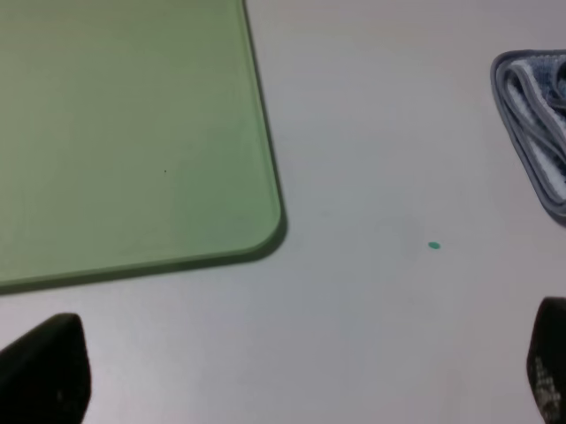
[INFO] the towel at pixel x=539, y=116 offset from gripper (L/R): right: 19.4cm
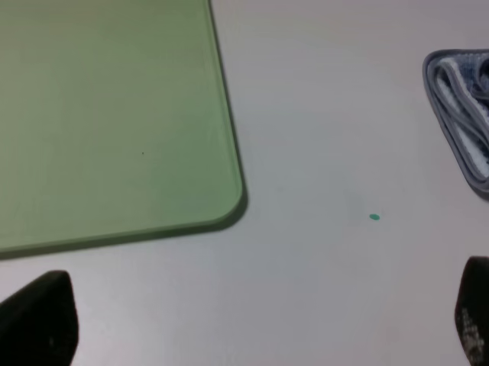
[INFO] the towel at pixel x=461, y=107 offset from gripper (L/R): right: 19.6cm
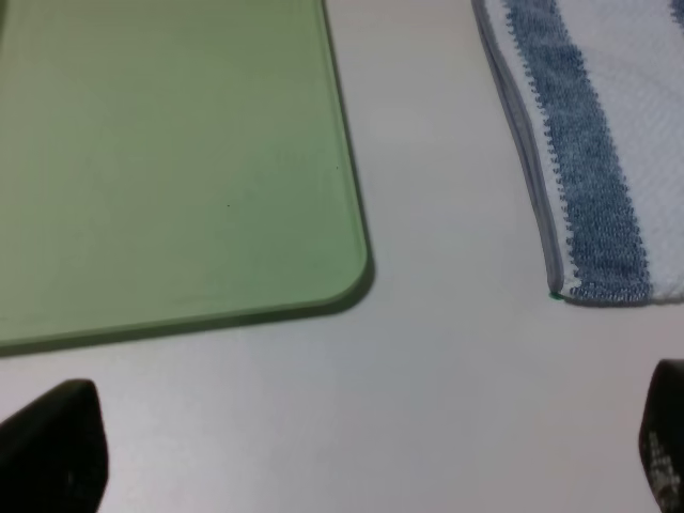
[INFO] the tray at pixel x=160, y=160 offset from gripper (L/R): left: 13.0cm
